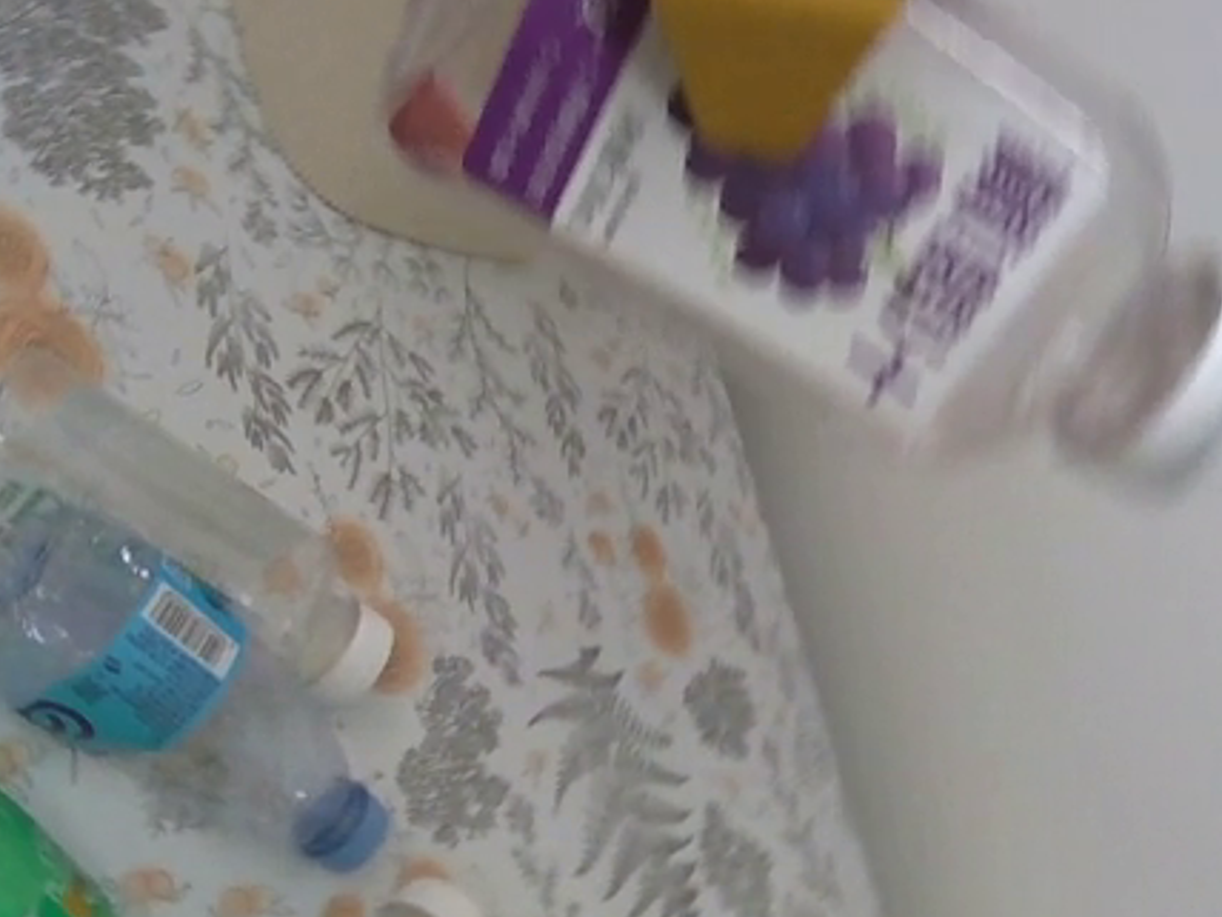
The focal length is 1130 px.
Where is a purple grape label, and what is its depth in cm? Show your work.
Position in the image: (583, 12)
Opposite edges: (513, 40), (613, 83)
Size in the image = √((613 - 513)² + (83 - 40)²) = 109 px
Actual size ≈ 1.7 cm
Distance from the camera = focal length × actual size / size in the image = 1130 × 1.7 / 109 = 17.6 cm
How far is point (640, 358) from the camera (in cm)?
69.2
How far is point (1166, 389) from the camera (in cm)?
19.1
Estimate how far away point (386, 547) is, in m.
0.50
